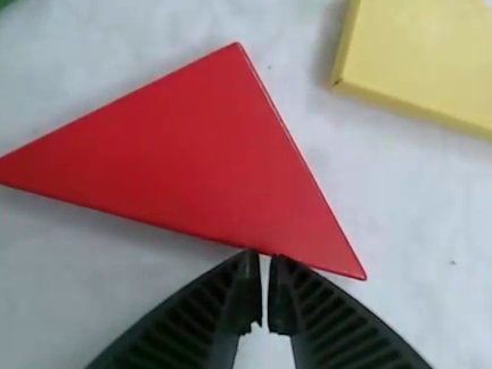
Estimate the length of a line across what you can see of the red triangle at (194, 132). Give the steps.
Real size ≈ 4.6 cm
Endpoints: (169, 229), (217, 49)
Apparent size = √((217 − 169)² + (229 − 49)²) = 186 px
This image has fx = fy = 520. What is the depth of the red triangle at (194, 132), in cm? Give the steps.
Depth = focal length × real size / apparent size = 520 × 4.6 / 186 = 12.9 cm
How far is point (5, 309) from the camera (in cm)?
12.6
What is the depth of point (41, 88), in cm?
13.0
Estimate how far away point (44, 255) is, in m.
0.128
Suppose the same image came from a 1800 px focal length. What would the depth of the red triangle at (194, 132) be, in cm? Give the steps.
Depth = focal length × real size / apparent size = 1800 × 4.6 / 186 = 44.5 cm
